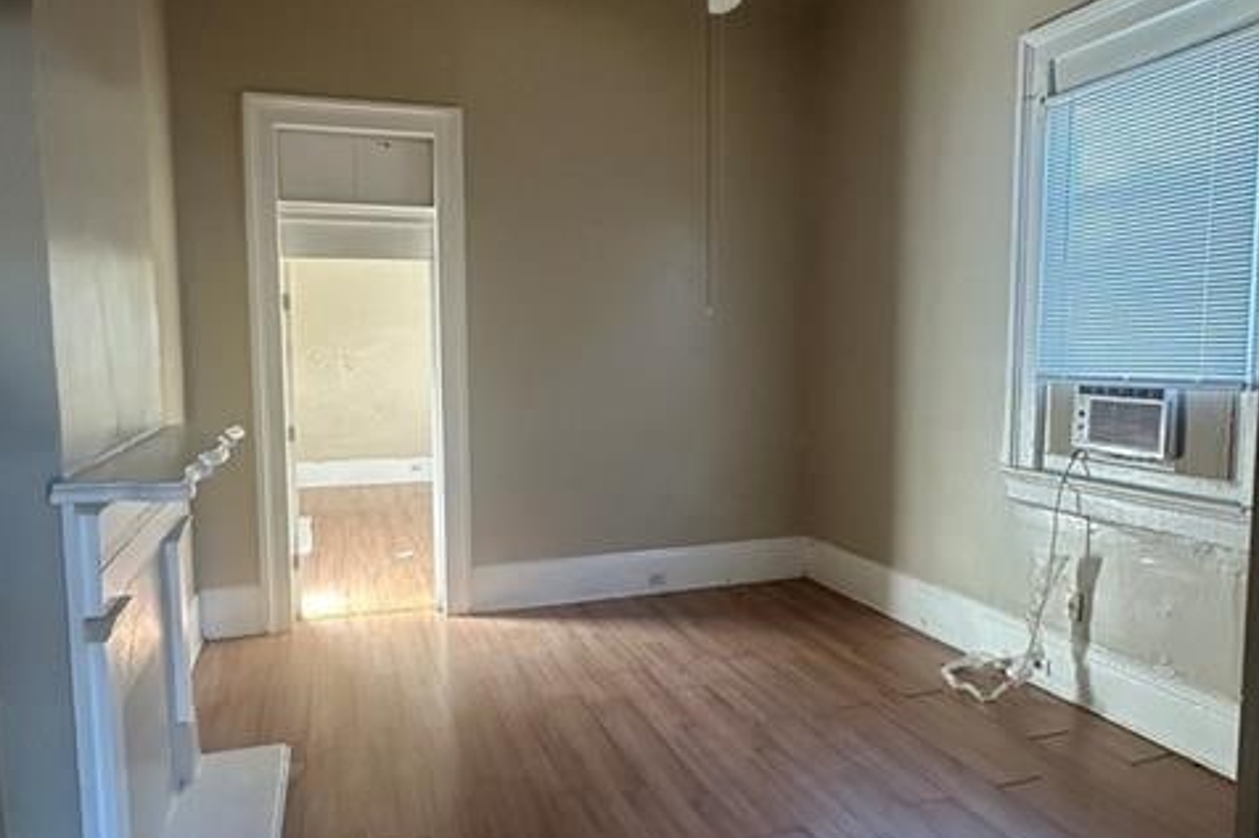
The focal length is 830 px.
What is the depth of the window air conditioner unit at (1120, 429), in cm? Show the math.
Opposite edges: (1073, 425), (1182, 425)
True span: about 36.8 cm
Apparent span = 1182 - 1073 = 109 px
Depth = focal length * true span / apparent span = 830 * 36.8 / 109 = 280.2 cm
